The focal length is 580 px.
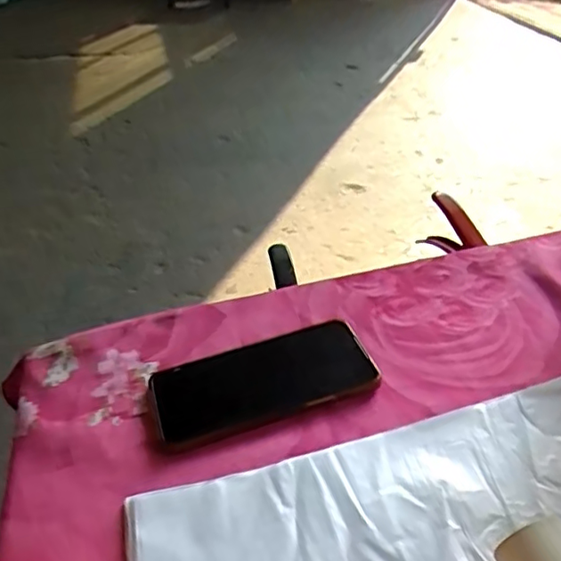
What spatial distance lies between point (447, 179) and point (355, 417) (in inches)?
56.35

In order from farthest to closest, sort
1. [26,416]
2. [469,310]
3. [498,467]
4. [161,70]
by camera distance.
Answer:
[161,70], [469,310], [26,416], [498,467]

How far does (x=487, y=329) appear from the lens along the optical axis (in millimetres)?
464

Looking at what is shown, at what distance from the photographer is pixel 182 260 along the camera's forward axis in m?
1.490

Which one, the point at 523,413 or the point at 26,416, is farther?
the point at 26,416

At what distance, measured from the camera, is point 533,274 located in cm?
50.9

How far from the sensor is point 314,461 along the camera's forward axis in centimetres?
37.2

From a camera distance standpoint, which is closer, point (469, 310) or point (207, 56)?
point (469, 310)

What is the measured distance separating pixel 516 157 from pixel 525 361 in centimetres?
153.7

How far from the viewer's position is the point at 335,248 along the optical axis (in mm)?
1571

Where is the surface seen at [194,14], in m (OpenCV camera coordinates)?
(-0.213, -0.660, 1.443)

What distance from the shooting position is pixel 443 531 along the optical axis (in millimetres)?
332

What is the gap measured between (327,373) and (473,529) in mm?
143

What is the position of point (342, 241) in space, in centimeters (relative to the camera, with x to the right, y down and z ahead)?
(16.6, -10.4, 156.2)

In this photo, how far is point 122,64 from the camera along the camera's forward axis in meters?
1.566

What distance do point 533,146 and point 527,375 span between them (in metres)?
1.639

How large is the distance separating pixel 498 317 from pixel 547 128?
5.793 feet

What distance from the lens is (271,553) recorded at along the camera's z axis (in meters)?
0.330

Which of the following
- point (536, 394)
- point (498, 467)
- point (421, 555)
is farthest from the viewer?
point (536, 394)

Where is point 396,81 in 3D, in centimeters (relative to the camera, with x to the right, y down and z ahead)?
(41.7, -71.4, 208.7)

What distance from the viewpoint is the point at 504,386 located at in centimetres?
41.4

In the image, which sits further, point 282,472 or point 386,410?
point 386,410
